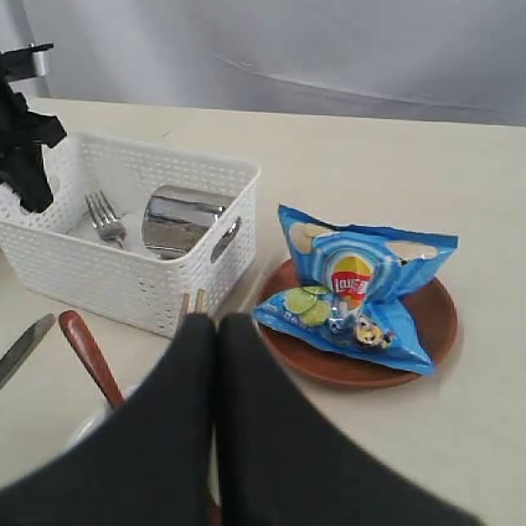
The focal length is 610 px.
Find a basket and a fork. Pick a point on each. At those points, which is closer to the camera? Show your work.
Basket: at (55, 252), depth ≈ 49.1 cm
Fork: at (107, 222), depth ≈ 62.8 cm
Depths: 49.1 < 62.8
Answer: basket
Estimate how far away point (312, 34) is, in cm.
98.7
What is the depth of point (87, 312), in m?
0.534
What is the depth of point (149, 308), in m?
0.485
